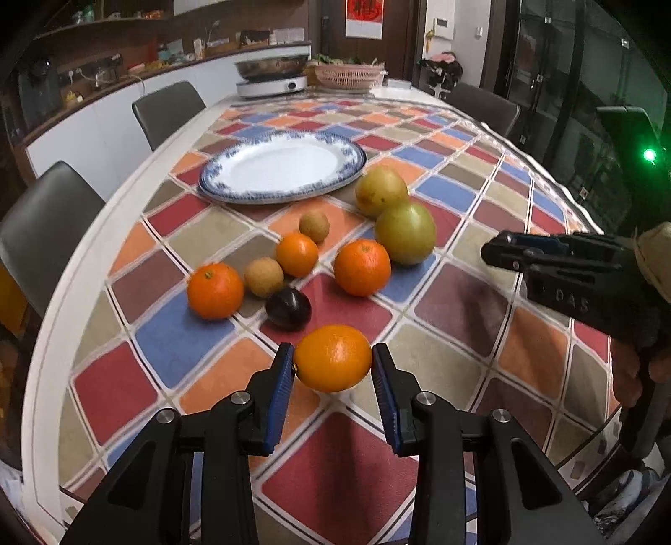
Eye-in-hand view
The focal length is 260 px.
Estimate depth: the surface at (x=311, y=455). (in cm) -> 12.0
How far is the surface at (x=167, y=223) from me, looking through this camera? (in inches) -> 9.6
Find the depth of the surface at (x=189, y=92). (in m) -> 0.699
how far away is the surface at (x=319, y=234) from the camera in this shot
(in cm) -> 20.8
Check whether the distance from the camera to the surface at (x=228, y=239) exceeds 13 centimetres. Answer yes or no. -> yes
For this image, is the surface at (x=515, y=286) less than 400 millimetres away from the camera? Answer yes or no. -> yes
